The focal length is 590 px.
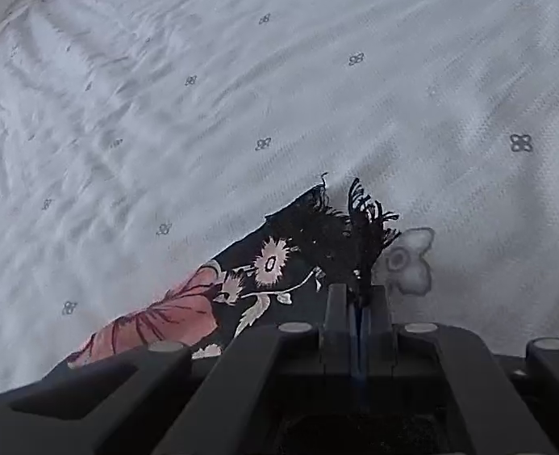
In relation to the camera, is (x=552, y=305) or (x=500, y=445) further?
(x=552, y=305)

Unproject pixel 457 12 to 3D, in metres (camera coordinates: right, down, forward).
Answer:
(0.111, -0.134, 0.351)

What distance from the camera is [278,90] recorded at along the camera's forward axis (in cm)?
40.6

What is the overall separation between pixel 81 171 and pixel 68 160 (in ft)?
0.124

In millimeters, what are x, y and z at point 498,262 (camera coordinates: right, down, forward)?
(88, 15, 235)

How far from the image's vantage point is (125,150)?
0.465 meters

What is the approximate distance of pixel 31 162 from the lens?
0.551m

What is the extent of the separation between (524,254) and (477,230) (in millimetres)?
27

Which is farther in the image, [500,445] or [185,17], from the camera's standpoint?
[185,17]

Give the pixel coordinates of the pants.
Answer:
(285, 268)

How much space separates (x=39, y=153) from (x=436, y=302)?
44.5 centimetres

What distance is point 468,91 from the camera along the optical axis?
30.4cm

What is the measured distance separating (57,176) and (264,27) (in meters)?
0.219

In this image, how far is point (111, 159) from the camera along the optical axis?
469mm

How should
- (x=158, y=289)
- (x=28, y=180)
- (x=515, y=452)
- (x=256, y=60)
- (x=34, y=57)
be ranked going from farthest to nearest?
(x=34, y=57) > (x=28, y=180) > (x=256, y=60) > (x=158, y=289) > (x=515, y=452)

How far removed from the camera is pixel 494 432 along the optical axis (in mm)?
65

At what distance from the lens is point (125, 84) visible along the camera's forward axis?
54.5cm

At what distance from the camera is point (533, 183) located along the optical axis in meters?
0.247
